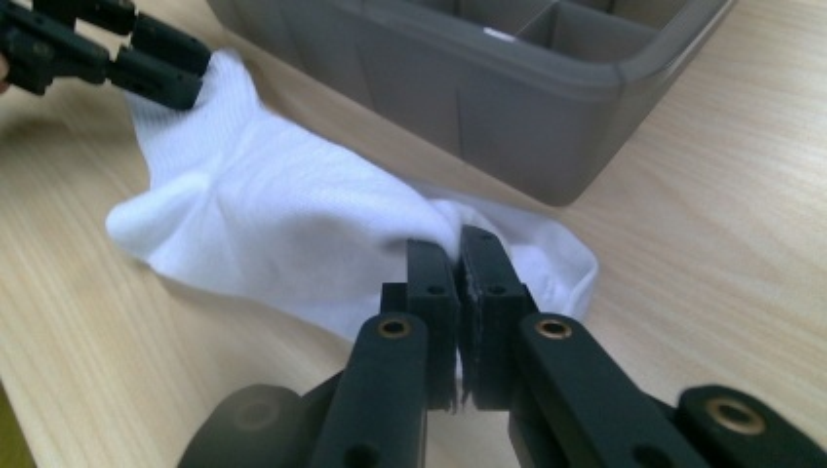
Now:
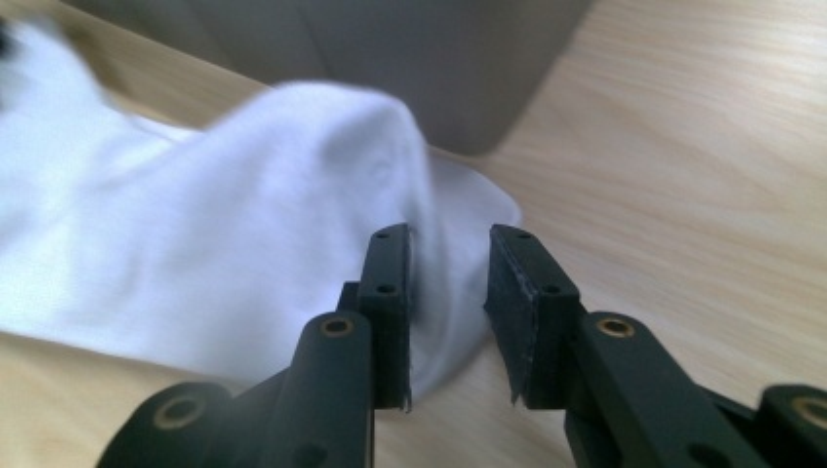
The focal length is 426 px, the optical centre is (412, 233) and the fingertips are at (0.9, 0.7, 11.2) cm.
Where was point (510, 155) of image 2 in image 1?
[582, 210]
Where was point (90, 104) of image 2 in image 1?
[250, 109]
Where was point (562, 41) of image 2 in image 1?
[630, 131]
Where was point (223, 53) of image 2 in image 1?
[369, 97]
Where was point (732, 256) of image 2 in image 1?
[736, 307]
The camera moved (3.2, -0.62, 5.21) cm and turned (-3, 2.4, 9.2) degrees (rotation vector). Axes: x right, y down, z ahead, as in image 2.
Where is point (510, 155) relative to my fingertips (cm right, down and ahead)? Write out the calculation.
In image 1: (582, 210)
Lens distortion: small
Corrected for the turn = (582, 210) rotated by (3, -2.4, -9.2) degrees = (555, 163)
Shift in x = 555 - 510 = 45 px
Pixels from centre = 555 - 412 = 143 px
Depth = (focal length × move right - pixels from centre × move ahead) / shift = (426 × 3.2 - 143 × 5.21) / 45 = (1363.2 - 745.03) / 45 = 618.17 / 45 = 13.7 cm
Right of the camera = (x - centre x) × depth / focal length = (510 - 412) × 13.7 / 426 = 3.2 cm
Down from the camera = (y - centre y) × depth / focal length = (155 - 233) × 13.7 / 426 = -2.5 cm
From the fingertips = (right, down, depth) - fingertips = (3.2, -2.5, 13.7) - (0.9, 0.7, 11.2) = (2.3, -3.2, 2.5) cm
Is that point where the fingertips would close? no
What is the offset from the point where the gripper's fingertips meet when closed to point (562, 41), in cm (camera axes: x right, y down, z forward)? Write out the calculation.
In image 1: (630, 131)
Lens distortion: small
Corrected for the turn = (630, 131) rotated by (3, -2.4, -9.2) degrees = (591, 77)
Shift in y = 77 - 41 = 36 px
Pixels from centre = 77 - 233 = -156 px
Depth = (focal length × move down - pixels from centre × move ahead) / shift = (426 × (-0.62) - (-156) × 5.21) / 36 = (-264.12 - (-812.76)) / 36 = 548.64 / 36 = 15.2 cm
Right of the camera = (x - centre x) × depth / focal length = (562 - 412) × 15.2 / 426 = 5.4 cm
Down from the camera = (y - centre y) × depth / focal length = (41 - 233) × 15.2 / 426 = -6.9 cm
From the fingertips = (right, down, depth) - fingertips = (5.4, -6.9, 15.2) - (0.9, 0.7, 11.2) = (4.5, -7.6, 4.0) cm
Is that point where the fingertips would close? no
